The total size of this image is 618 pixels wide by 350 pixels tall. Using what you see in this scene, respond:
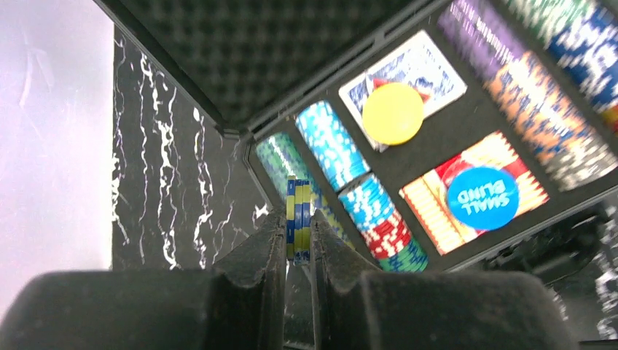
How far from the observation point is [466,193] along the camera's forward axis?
243mm

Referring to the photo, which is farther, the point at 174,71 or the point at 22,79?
the point at 22,79

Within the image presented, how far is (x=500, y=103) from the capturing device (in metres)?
0.25

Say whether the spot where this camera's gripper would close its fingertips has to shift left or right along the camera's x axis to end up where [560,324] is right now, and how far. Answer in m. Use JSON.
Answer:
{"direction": "right", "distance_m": 0.028}

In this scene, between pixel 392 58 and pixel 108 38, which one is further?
pixel 108 38

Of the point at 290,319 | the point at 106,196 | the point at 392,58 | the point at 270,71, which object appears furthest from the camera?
the point at 106,196

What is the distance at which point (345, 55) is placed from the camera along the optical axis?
295 millimetres

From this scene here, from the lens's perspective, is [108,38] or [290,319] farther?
[108,38]

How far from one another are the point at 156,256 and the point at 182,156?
0.14 metres

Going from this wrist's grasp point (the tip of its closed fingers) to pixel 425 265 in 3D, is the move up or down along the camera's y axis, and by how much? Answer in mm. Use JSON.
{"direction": "down", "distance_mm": 56}

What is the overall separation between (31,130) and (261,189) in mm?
322

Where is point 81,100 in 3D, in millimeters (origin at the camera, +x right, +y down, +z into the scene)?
(-324, -113, 454)

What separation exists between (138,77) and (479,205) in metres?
0.45

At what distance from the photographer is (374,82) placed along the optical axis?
279 mm

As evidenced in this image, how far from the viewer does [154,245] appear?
0.43 m

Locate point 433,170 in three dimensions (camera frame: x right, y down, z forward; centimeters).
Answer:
(11.0, -0.6, 26.7)

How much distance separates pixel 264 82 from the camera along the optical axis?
0.32m

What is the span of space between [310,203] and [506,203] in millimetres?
182

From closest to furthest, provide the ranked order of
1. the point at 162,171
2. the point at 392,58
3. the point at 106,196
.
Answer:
the point at 392,58 < the point at 162,171 < the point at 106,196

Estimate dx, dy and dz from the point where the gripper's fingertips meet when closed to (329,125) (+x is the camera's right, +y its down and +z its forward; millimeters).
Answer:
(26, -66, 139)

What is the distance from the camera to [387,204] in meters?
0.28

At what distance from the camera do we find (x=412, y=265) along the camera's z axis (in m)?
0.27

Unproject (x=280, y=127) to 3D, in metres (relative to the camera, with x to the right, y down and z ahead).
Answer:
(-0.023, -0.051, 0.319)

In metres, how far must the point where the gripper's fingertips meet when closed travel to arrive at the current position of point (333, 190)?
0.15

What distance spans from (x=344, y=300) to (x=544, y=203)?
27.5 cm

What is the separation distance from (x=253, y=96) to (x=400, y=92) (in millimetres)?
147

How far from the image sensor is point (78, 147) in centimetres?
45.4
